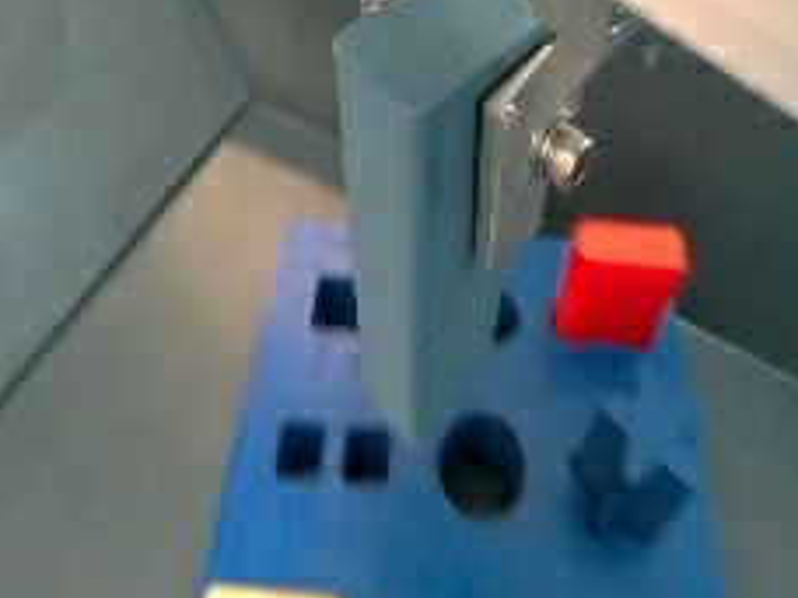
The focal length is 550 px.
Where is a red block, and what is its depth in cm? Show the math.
Location: (621, 281)
Edges: (565, 277), (676, 289)
Size in pixels = sqrt((676 - 565)**2 + (289 - 277)**2) = 112 px
Physical size ~ 5.3 cm
Depth = focal length * physical size / size in pixels = 550 * 5.3 / 112 = 26.0 cm
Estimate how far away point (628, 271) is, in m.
0.259
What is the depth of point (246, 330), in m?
0.356
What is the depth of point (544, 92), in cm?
11.3
